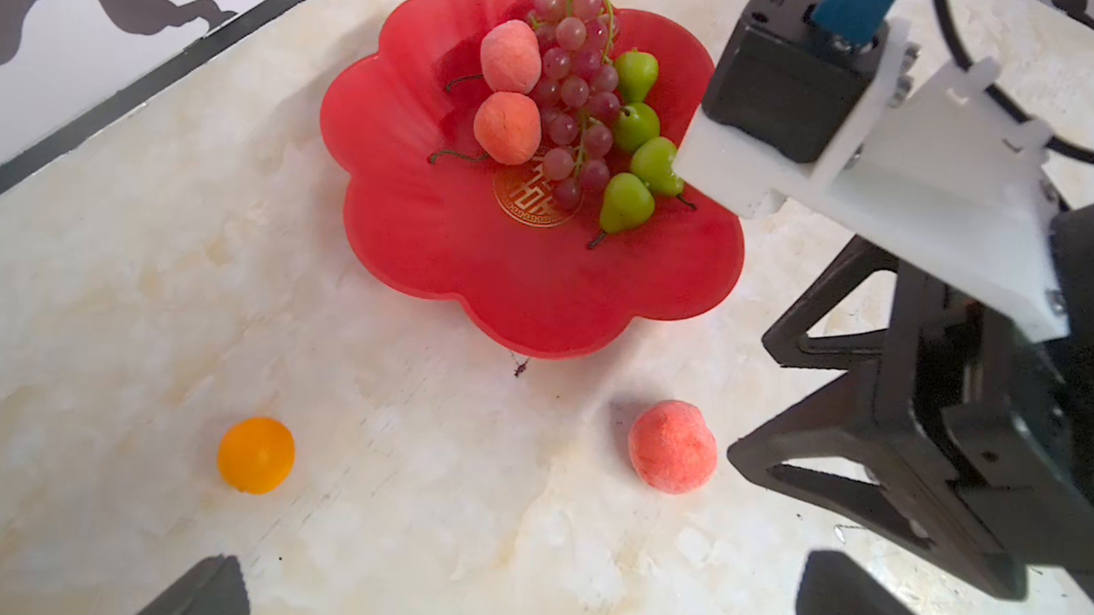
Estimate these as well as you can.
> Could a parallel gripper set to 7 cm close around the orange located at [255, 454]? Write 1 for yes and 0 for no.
1
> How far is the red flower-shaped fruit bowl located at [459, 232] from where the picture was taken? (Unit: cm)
35.6 cm
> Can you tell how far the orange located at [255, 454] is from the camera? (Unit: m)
0.261 m
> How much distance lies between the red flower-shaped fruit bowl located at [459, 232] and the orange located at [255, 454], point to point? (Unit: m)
0.158 m
